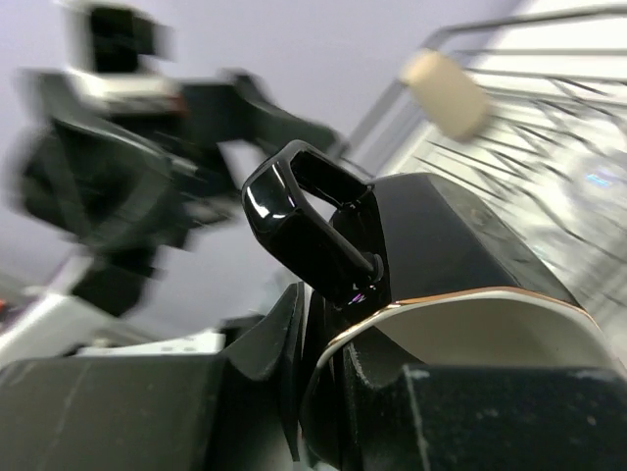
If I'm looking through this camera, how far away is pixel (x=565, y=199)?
Approximately 39.2 centimeters
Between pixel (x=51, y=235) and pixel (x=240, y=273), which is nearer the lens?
Pixel (x=51, y=235)
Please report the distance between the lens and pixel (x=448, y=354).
Approximately 12.3 centimeters
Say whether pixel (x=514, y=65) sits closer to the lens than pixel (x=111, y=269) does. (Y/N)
N
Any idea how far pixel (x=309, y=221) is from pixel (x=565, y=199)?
Approximately 39.7 centimeters
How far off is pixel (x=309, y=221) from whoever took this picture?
Approximately 9.0 centimeters
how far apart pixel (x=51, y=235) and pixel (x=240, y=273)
Approximately 31.9 centimeters
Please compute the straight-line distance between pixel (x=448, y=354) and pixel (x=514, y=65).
Approximately 59.0 centimeters
